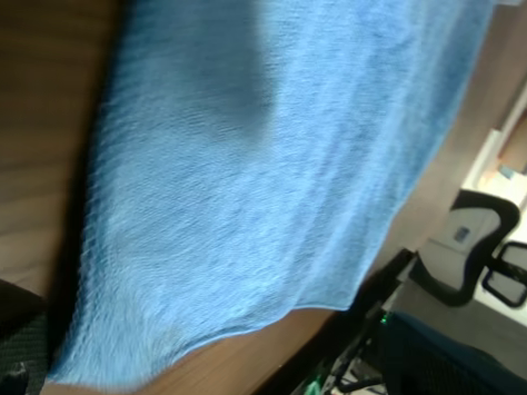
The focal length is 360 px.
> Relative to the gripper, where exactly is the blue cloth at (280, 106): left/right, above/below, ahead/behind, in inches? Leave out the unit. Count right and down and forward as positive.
[1.0, -1.8, 2.4]
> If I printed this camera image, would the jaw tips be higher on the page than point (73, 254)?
no
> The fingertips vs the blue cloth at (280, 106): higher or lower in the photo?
lower
